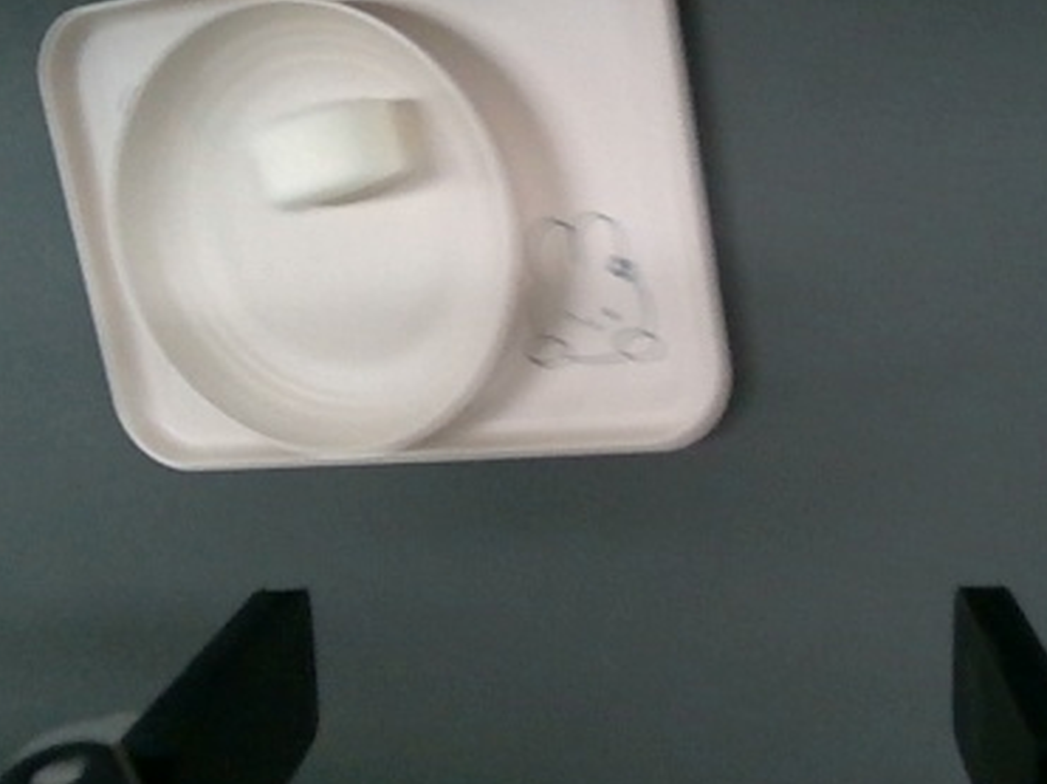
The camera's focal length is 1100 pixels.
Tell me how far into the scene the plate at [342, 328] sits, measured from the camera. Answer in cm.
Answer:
48.6 cm
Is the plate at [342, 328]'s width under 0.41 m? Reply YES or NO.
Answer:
YES
